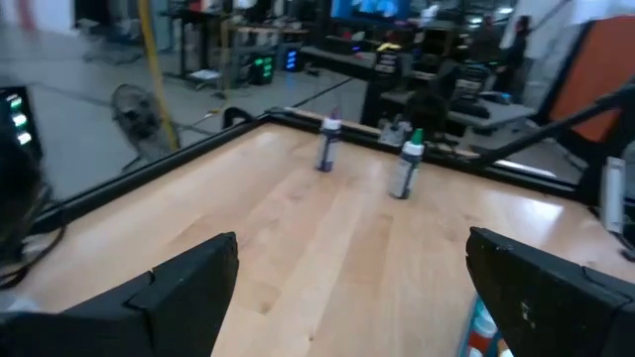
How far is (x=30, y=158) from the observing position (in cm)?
21.0

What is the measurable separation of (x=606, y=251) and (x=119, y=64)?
529.5 centimetres

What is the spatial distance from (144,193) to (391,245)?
340 mm

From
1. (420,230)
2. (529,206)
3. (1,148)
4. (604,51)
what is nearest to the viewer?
(1,148)

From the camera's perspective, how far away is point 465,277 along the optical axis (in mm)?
391

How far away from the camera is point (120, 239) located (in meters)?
0.35

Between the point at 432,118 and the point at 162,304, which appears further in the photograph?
the point at 432,118

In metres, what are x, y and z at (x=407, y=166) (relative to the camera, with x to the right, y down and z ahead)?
(0.145, -0.026, 0.537)

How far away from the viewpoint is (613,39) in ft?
11.04

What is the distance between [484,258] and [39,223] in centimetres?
40.9

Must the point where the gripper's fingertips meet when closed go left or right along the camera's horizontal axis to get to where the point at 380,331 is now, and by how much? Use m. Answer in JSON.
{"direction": "right", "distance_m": 0.046}

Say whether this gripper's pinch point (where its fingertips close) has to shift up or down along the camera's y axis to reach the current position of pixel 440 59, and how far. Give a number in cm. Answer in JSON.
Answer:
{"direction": "up", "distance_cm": 22.1}

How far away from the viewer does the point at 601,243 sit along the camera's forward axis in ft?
1.73

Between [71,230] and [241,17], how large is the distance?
406.6cm

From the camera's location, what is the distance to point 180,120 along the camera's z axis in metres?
2.93

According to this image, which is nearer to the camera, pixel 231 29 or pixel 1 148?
pixel 1 148

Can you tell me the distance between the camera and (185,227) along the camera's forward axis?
38.5 centimetres

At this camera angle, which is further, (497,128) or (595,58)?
(595,58)

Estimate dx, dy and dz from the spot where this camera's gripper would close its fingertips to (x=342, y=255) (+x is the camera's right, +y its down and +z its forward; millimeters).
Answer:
(17, 70, 281)

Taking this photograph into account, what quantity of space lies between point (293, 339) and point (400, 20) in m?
1.35

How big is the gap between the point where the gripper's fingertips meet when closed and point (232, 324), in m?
0.22

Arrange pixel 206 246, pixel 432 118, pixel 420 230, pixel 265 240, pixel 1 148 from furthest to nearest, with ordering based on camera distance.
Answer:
1. pixel 432 118
2. pixel 420 230
3. pixel 265 240
4. pixel 1 148
5. pixel 206 246

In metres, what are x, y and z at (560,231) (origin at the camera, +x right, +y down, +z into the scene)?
(0.411, 0.085, 0.544)

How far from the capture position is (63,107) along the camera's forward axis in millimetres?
2957

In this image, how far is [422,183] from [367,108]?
64.8 centimetres

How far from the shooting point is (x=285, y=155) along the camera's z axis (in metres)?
0.64

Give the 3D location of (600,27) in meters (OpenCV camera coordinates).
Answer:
(3.056, -1.683, 3.466)
